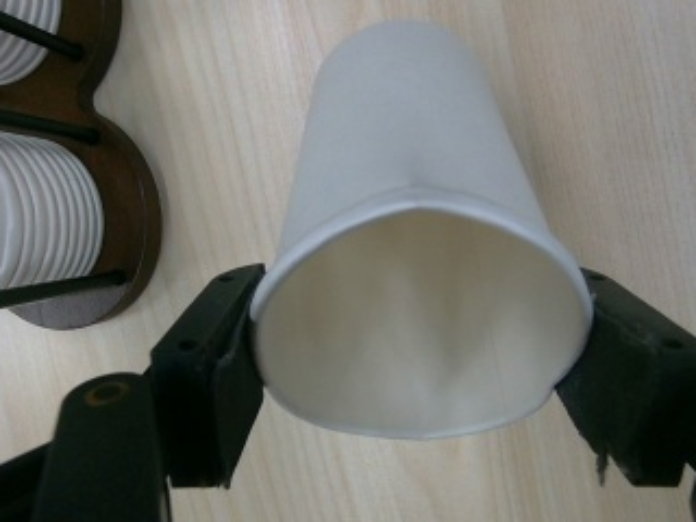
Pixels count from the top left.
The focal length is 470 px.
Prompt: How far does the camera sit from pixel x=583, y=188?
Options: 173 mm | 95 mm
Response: 173 mm

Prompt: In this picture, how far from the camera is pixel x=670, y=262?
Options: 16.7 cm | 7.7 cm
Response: 16.7 cm

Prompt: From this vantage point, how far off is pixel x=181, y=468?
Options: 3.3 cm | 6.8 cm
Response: 6.8 cm

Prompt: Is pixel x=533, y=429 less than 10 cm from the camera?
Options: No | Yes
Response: No

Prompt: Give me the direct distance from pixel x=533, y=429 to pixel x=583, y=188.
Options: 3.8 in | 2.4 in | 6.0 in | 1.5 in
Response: 3.8 in

